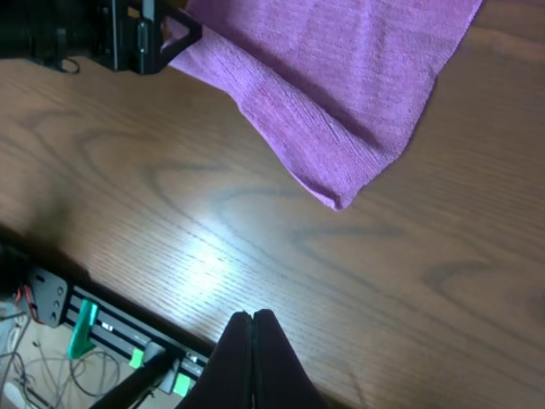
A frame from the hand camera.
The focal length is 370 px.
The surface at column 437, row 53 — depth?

About 0.354 meters

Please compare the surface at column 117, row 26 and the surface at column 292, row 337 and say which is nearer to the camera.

The surface at column 117, row 26

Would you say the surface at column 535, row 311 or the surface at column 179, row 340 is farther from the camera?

The surface at column 179, row 340

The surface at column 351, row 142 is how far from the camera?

About 0.369 meters

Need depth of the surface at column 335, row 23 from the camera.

About 0.374 meters

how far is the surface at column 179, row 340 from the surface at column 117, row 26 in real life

About 0.333 meters

